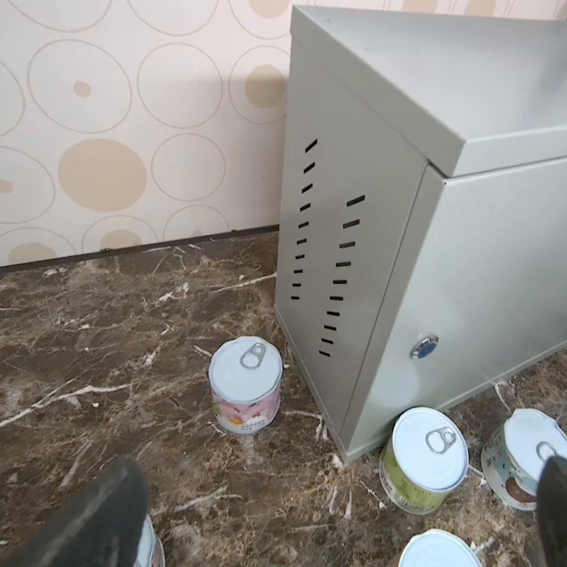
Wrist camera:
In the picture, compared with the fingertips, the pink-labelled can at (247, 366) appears higher.
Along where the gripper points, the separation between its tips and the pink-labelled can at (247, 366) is 0.260 metres.
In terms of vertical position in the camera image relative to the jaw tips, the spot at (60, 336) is further up.
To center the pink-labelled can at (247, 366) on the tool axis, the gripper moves 0.091 metres left and 0.192 metres down.
